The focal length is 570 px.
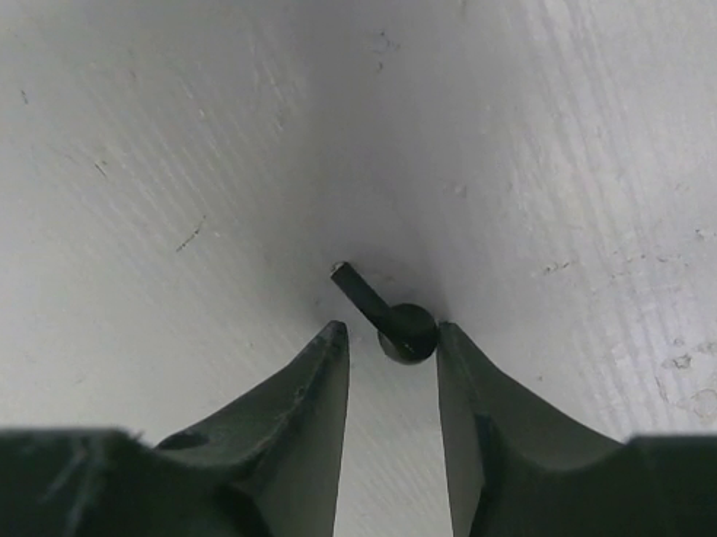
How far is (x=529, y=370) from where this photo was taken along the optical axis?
15.4 centimetres

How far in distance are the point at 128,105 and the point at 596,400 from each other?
0.143m

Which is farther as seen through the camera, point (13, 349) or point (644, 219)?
point (13, 349)

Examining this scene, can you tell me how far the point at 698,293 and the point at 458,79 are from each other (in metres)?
0.081

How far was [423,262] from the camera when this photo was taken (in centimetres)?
14.1

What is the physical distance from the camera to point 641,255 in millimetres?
132

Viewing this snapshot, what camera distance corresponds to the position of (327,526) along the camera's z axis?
0.347ft

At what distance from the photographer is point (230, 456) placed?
0.065 m

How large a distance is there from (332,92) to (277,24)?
1.7 centimetres

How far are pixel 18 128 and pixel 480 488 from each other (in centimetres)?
12.8

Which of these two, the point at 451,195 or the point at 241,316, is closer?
the point at 451,195

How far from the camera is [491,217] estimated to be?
0.132m

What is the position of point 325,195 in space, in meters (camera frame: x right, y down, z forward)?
(-0.008, -0.017, 0.134)

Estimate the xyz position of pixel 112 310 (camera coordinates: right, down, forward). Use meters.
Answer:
(-0.067, 0.012, 0.160)

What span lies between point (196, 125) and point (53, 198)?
44 mm

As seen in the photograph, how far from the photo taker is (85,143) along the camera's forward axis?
0.135 m

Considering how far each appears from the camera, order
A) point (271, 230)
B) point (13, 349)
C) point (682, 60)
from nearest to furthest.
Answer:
point (682, 60) → point (271, 230) → point (13, 349)

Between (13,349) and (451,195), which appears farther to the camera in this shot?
(13,349)

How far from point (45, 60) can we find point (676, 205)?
144 mm

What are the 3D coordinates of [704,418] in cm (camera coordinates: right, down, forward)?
(10.0, 4.3, 15.6)

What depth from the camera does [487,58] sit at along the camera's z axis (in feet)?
0.374

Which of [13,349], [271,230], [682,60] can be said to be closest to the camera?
[682,60]

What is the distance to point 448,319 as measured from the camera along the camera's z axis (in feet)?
0.487
